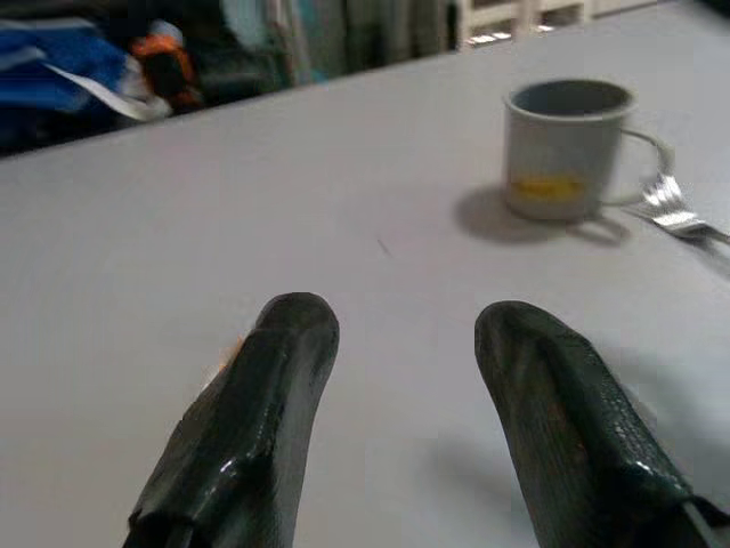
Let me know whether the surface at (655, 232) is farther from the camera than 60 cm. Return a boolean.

false

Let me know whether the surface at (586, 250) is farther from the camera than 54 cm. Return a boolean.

false

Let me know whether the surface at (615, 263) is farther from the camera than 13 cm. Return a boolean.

true

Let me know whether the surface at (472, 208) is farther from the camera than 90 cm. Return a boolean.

false

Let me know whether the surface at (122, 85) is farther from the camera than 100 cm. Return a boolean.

false

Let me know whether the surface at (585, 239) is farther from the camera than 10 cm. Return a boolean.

true

